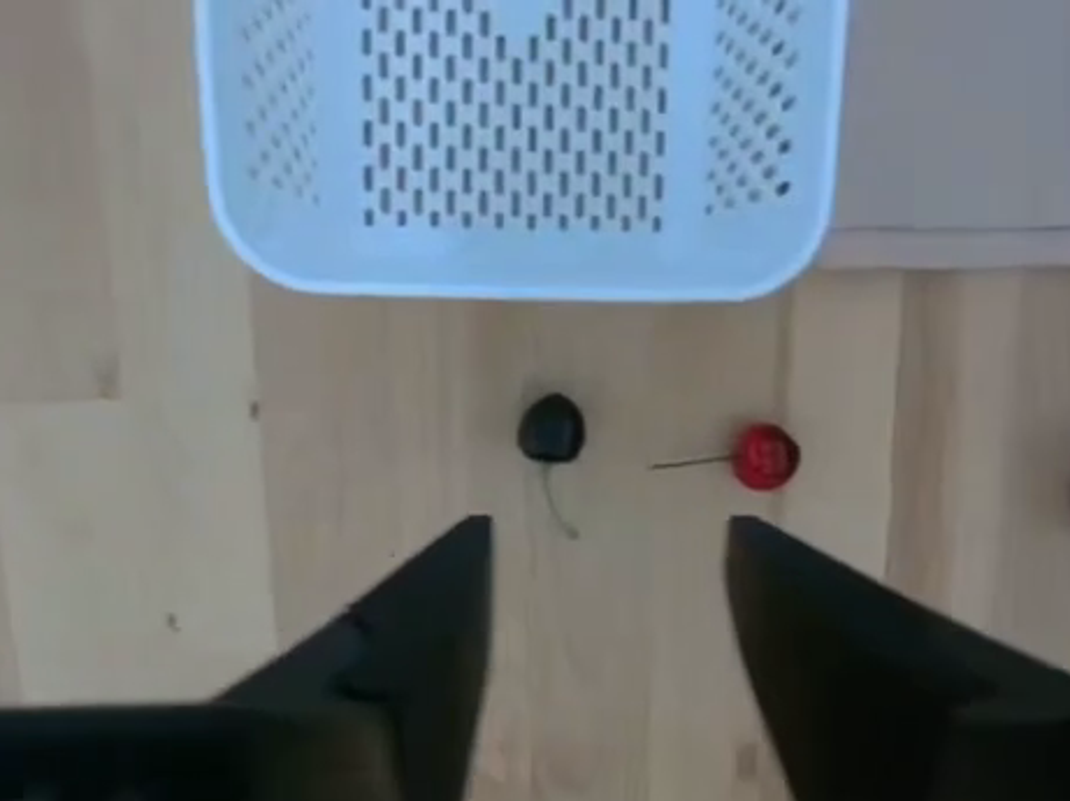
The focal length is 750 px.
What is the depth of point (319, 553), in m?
0.268
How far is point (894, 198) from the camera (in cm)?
25.8
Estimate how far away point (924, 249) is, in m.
0.264
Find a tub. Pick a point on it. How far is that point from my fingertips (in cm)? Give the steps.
Where the fingertips would meet: at (618, 556), depth ≈ 11.0 cm
Tub: at (523, 140), depth ≈ 24.6 cm
Ahead = object depth - fingertip depth = 24.6 - 11.0 = 13.6 cm
Right of the fingertips ≈ -1.9 cm
Down from the fingertips ≈ -11.2 cm
Distance = √(ahead² + right² + down²) = √(13.6² + (-1.9)² + (-11.2)²) = 17.7 cm
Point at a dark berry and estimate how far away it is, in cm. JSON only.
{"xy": [553, 428], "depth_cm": 25.5}
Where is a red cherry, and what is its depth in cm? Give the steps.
Position in the image: (764, 456)
Edges: (729, 457), (799, 457)
Span in pixels = 799 - 729 = 70 px
Real span ≈ 2.4 cm
Depth = focal length × real span / span in pixels = 750 × 2.4 / 70 = 25.7 cm
